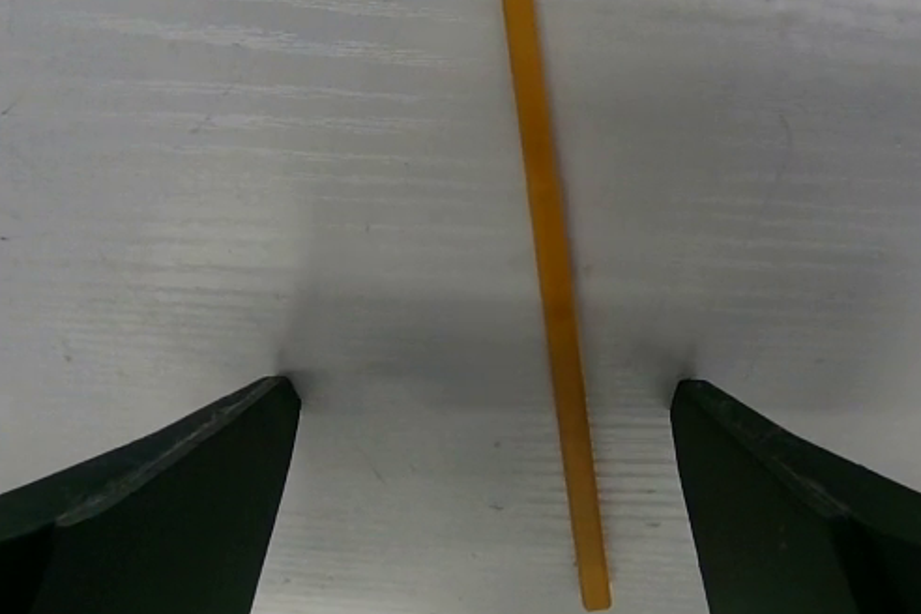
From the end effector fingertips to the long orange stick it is 0.032 meters.
